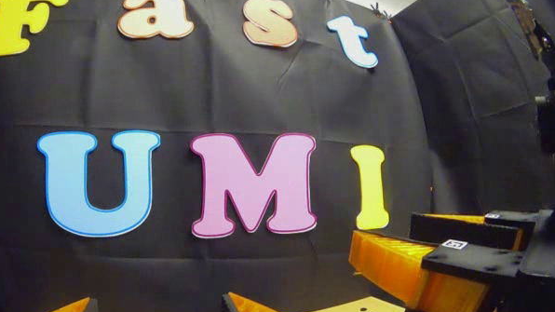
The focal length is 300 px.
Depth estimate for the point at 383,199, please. 98.0 cm
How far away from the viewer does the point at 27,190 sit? 55.2 cm
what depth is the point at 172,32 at 77.5 cm
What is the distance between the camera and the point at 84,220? 60.6 cm
